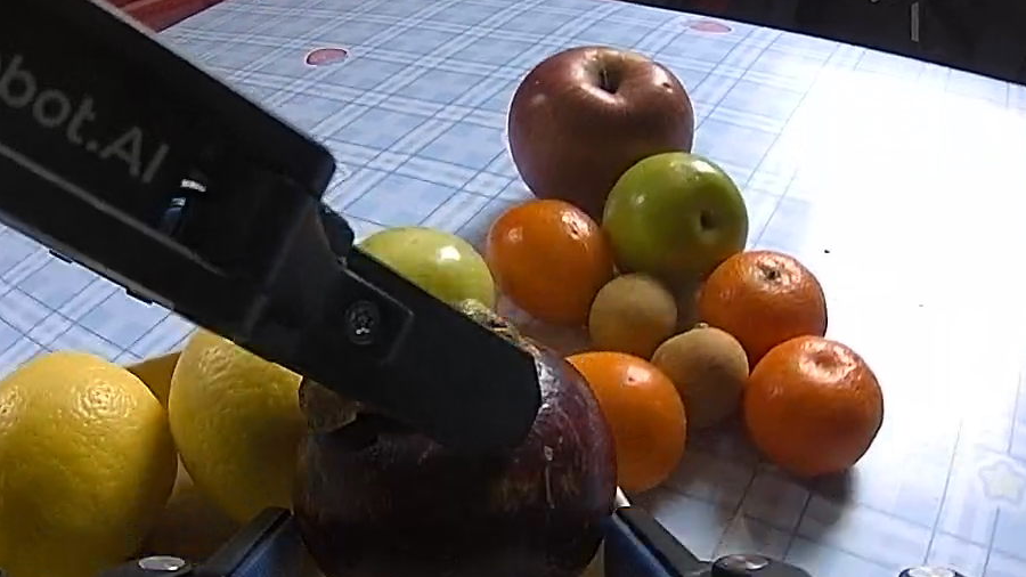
Prompt: A vertical line starts at the photo's centre and slides sideways. To reach a side edge without ever crossing the green apple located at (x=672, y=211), which way should it slide, right or left?
Response: Left

Prompt: If the image were rotated a full 360 degrees, which side would the green apple be on, right or left?
Response: Right

